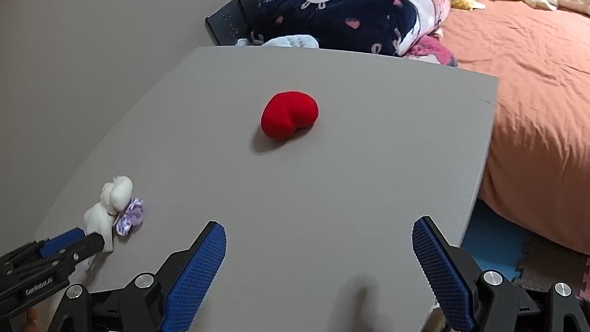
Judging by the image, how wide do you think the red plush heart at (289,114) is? About 5.0 cm, judging by the image.
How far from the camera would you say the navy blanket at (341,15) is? I'd estimate 38.6 cm.
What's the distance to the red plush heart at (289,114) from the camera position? Roughly 21.5 cm.
